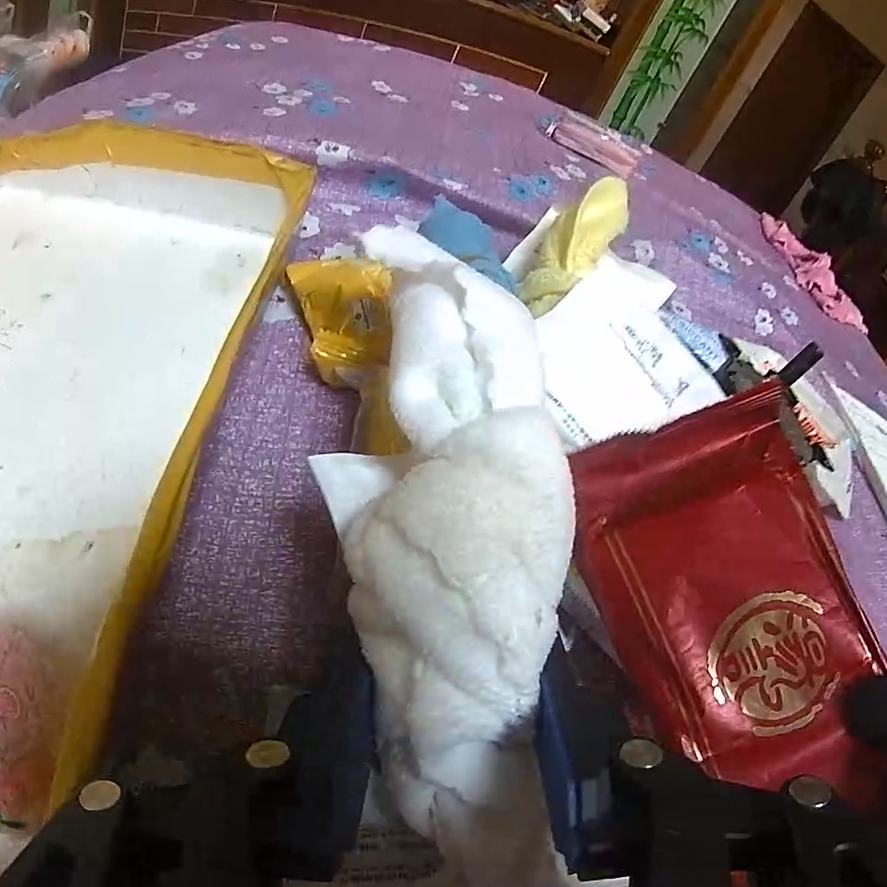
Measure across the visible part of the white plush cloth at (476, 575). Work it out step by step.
Actual size ≈ 4.4 cm
Edge pixels: (349, 604), (569, 554)
Apparent size = √((569 − 349)² + (604 − 554)²) = 226 px
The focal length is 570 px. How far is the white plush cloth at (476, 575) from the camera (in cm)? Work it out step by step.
Distance = focal length × actual size / apparent size = 570 × 4.4 / 226 = 11.1 cm
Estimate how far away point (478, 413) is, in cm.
11.7
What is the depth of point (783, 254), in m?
0.62
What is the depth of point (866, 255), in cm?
231.0
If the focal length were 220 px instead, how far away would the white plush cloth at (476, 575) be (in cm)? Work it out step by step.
Distance = focal length × actual size / apparent size = 220 × 4.4 / 226 = 4.3 cm
